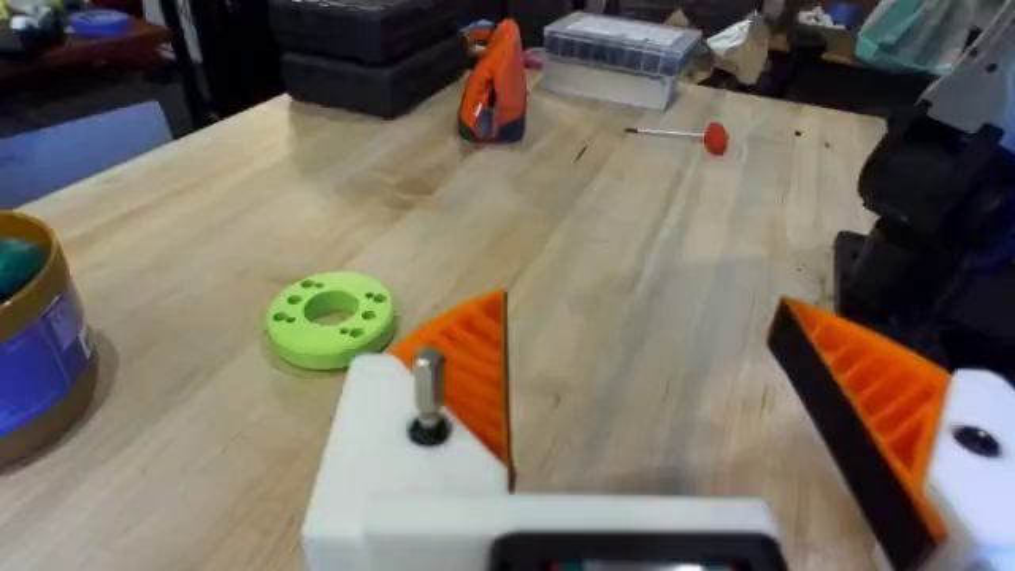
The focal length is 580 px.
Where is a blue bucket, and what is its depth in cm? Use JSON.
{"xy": [32, 357], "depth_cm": 29.7}
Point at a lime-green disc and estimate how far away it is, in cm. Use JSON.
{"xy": [330, 319], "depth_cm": 42.2}
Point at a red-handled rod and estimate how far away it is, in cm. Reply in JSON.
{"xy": [708, 137], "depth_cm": 70.4}
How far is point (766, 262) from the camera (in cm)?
51.4
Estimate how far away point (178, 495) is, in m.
0.309
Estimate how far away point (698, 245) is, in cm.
53.3
